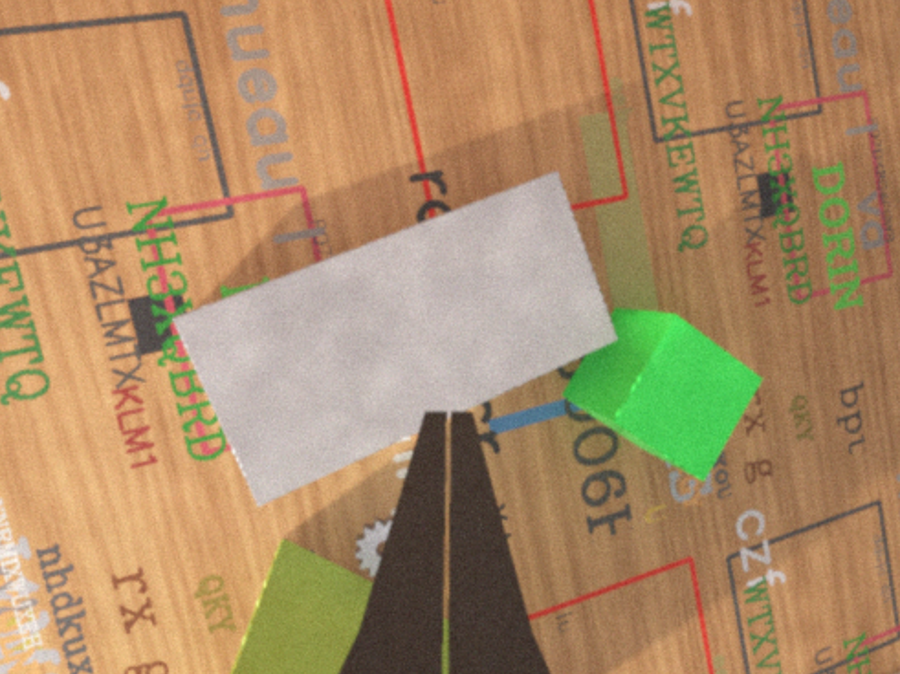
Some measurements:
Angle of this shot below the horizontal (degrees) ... 76
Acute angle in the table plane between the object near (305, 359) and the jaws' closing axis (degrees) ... 23
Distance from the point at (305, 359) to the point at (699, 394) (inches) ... 7
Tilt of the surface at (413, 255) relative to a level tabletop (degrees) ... 0
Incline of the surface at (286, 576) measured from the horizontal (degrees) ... 67
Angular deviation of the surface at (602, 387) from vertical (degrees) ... 0
